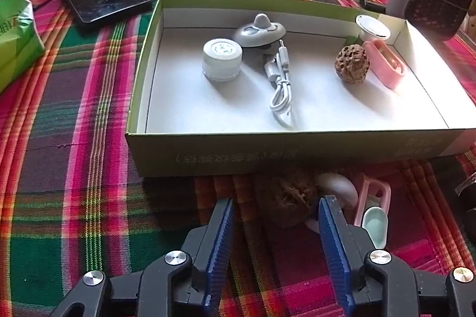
Want the pink clip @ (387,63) closer to the image centre? Push it from which side, left or right?
right
Suppose two copies of the walnut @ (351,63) slid sideways at the same speed in opposite directions. Which way, right or left, is the one that exits the photo last going?
left
Suppose the photo fades out column by column, beginning on the left. Is the pink clip gone before the middle of the picture?
no
In a right-to-left scan of the image, is the walnut met after or before the midpoint?
before
